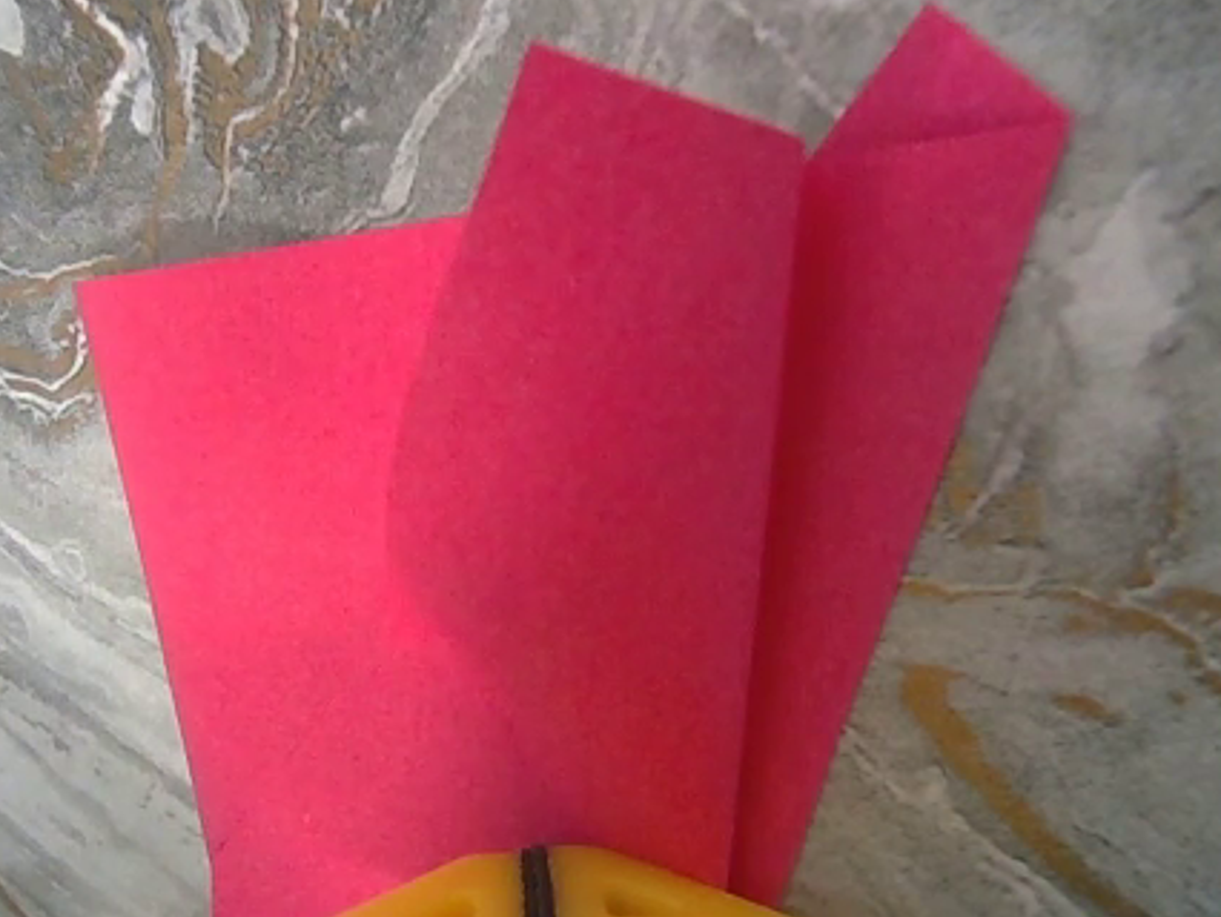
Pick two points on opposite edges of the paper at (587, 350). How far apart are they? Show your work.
True size ≈ 6.0 cm
Edge pixels: (555, 53), (643, 856)
Apparent size = √((643 - 555)² + (856 - 53)²) = 808 px
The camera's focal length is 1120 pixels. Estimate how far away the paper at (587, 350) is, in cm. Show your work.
Depth = focal length × true size / apparent size = 1120 × 6.0 / 808 = 8.3 cm
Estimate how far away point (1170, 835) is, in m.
0.066
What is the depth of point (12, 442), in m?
0.119
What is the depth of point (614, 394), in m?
0.079
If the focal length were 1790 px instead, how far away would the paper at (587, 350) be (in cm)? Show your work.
Depth = focal length × true size / apparent size = 1790 × 6.0 / 808 = 13.3 cm
